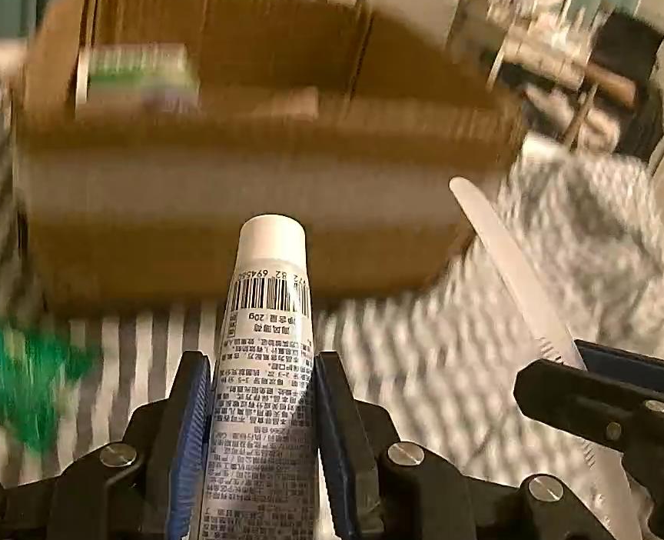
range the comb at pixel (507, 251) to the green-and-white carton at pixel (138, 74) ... 11 in
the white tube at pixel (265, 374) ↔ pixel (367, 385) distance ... 7 in
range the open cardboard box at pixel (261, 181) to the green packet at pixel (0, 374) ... 6 in
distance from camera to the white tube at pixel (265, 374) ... 4 in
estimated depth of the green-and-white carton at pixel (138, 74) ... 12 in
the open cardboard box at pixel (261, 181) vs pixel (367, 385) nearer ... The open cardboard box at pixel (261, 181)
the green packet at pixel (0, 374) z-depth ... 7 in
